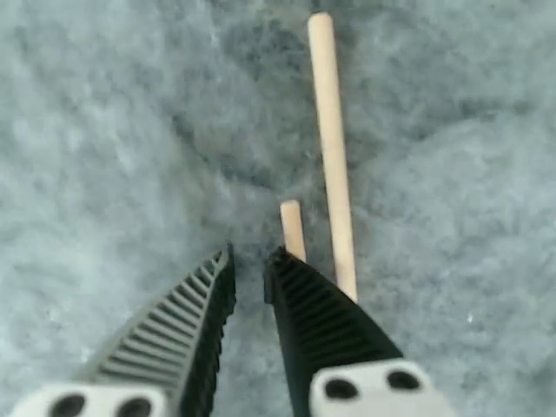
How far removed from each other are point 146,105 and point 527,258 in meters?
0.12

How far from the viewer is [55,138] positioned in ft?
0.35

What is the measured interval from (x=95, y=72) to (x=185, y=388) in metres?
0.08

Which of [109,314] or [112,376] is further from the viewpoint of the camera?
[109,314]

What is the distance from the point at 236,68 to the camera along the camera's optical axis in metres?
0.10

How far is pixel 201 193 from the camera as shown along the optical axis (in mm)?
111

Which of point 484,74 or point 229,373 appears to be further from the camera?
point 229,373

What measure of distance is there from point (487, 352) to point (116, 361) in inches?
4.47

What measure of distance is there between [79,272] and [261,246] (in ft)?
0.18

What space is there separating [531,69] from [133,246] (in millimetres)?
118

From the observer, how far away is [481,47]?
9.9 cm

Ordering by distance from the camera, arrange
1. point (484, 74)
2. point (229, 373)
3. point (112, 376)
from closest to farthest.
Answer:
1. point (112, 376)
2. point (484, 74)
3. point (229, 373)

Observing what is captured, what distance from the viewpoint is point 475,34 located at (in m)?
0.10

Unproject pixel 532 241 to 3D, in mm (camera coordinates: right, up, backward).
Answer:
(75, -9, -116)

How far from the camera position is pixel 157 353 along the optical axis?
0.08 meters

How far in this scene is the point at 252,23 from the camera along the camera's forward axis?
9.7cm

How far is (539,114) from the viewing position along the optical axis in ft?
0.34

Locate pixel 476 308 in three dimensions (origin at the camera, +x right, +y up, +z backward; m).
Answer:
(0.062, -0.031, -0.123)

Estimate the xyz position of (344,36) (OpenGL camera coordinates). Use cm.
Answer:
(1.7, 4.3, -9.8)

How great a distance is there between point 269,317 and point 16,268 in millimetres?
77

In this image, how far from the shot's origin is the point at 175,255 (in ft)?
0.38

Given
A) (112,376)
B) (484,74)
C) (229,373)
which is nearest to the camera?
(112,376)

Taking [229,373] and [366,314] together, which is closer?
[366,314]
